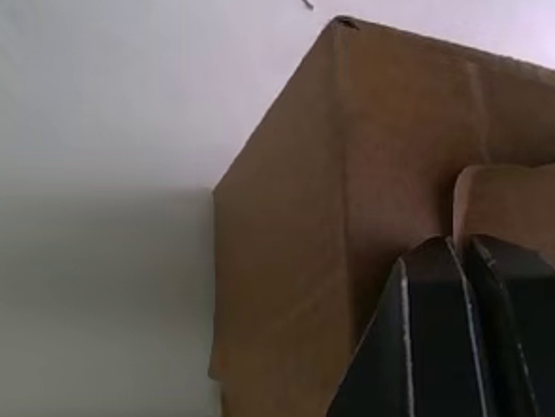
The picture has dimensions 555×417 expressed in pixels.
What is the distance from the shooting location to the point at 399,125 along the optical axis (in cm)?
10.3

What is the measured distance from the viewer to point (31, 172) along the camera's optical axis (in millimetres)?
144

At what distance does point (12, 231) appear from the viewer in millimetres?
138

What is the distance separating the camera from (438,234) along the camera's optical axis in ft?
0.329

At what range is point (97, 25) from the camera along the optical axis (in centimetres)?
16.3

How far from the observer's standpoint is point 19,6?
0.518 feet

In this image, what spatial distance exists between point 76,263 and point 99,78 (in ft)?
0.135

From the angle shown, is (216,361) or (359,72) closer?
(359,72)

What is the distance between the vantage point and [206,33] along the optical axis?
173 millimetres

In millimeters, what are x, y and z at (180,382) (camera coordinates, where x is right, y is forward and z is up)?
(-17, 137, -32)

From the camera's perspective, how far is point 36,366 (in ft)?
0.425

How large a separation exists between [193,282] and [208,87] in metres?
0.046

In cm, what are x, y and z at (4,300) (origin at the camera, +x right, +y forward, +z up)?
(-4.6, 13.2, -1.6)

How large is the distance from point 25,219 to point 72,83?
0.103 ft

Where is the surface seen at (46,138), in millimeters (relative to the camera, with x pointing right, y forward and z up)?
(-43, 148, 13)

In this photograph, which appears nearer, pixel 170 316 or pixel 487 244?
pixel 487 244

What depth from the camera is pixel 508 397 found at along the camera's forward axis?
0.064 meters

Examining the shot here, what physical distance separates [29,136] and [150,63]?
0.103 ft

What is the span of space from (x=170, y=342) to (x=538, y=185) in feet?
0.239

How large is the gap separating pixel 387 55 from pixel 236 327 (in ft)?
0.183
